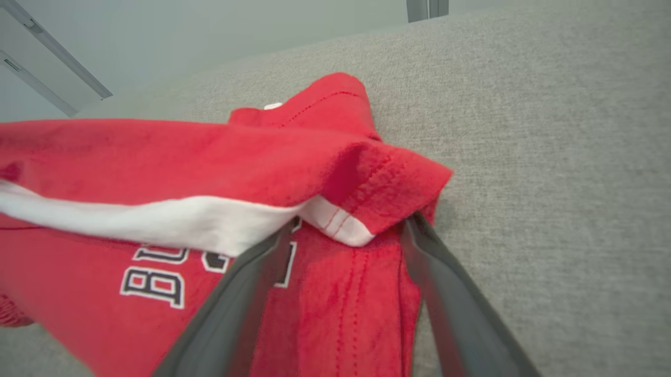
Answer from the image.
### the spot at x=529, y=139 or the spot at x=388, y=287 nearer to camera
spot at x=388, y=287

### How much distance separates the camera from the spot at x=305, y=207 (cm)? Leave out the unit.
9.7

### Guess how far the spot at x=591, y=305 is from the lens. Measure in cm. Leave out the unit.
7.4

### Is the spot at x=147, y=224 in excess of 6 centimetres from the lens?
Yep

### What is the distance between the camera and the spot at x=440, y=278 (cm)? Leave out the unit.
7.2

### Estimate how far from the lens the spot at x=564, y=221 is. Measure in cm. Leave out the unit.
8.9

